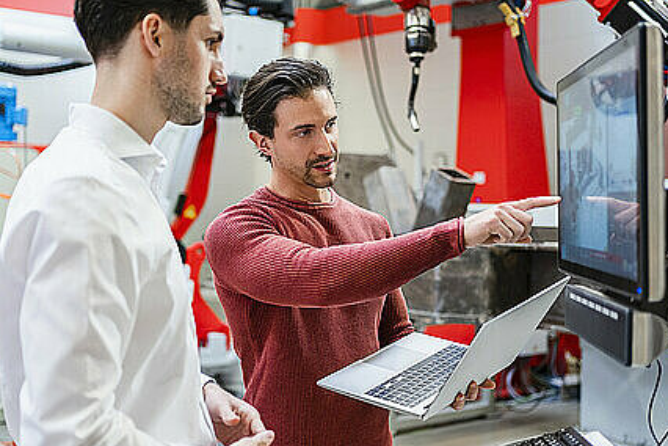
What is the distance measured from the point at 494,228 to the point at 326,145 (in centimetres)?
43

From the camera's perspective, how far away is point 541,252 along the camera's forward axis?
3.58 m

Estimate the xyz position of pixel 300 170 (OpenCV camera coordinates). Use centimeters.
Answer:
(-7, -10, 163)

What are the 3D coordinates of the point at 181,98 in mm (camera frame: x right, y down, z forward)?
(-201, -164, 1083)

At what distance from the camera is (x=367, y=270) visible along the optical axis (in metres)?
1.38

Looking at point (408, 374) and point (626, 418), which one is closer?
point (408, 374)

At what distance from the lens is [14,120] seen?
351 cm

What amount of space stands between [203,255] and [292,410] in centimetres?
347

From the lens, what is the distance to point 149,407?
1020mm

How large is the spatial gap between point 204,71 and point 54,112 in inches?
195

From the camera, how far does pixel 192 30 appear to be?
1.08 m

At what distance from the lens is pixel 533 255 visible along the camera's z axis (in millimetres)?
3624

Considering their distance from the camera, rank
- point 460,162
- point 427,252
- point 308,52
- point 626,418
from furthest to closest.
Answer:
1. point 308,52
2. point 460,162
3. point 626,418
4. point 427,252

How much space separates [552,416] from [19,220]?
4503 millimetres

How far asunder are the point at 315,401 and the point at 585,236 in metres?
0.59

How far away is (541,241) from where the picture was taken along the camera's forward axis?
3417 mm

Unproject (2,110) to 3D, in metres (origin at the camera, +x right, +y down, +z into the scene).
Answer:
(-1.42, -0.48, 3.49)

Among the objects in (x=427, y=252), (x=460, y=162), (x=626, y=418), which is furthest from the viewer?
(x=460, y=162)

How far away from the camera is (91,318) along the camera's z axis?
2.85 ft

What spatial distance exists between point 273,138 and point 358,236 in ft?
0.86

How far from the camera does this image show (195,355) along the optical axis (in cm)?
108

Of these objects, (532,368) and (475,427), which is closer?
(475,427)

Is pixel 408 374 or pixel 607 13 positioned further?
pixel 607 13
